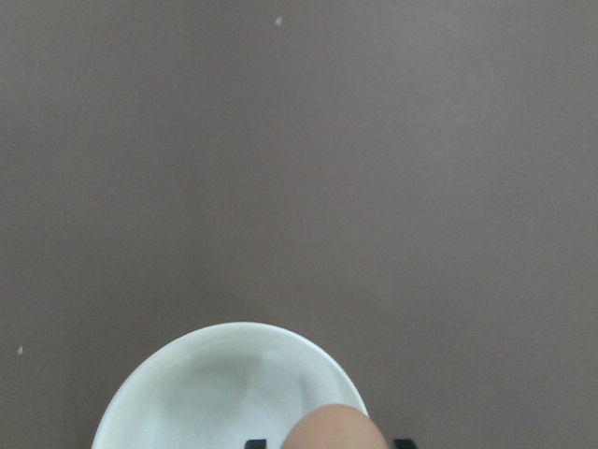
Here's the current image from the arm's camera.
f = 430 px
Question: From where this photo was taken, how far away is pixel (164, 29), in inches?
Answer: 10.7

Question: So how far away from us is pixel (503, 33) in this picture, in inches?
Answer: 11.8

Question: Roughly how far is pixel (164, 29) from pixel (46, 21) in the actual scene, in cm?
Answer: 7.1

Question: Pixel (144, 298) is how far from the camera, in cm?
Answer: 23.5

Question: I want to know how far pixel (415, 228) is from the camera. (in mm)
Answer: 261

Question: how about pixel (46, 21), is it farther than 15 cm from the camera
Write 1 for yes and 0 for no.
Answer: 1

